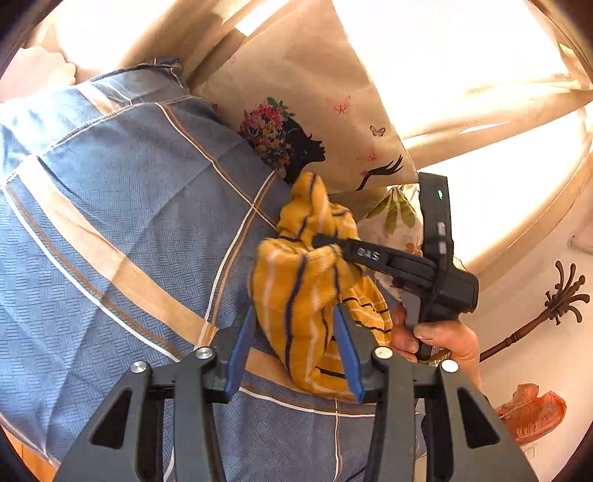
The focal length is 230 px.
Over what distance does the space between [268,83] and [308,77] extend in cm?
6.2

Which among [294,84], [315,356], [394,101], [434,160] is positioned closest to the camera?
[315,356]

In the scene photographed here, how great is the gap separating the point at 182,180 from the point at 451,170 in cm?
67.5

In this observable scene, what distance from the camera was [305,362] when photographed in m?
0.19

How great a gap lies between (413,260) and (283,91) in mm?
292

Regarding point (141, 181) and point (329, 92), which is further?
point (329, 92)

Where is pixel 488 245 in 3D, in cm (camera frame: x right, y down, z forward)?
(63.9, -1.1, 55.2)

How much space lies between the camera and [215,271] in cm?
21.0

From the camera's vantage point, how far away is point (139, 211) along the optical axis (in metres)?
0.17

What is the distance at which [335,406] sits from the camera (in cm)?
22.0

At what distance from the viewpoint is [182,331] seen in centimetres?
15.1

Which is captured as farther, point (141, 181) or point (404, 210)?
point (404, 210)

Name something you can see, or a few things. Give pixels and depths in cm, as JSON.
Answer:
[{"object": "sweater", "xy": [300, 297], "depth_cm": 17.9}]

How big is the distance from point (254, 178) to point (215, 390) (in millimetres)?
331

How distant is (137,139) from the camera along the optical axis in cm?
18.8

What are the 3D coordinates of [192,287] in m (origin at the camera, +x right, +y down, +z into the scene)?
(-0.088, 0.033, 0.180)

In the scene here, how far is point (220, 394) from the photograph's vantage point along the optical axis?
0.06m

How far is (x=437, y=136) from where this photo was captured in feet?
1.24
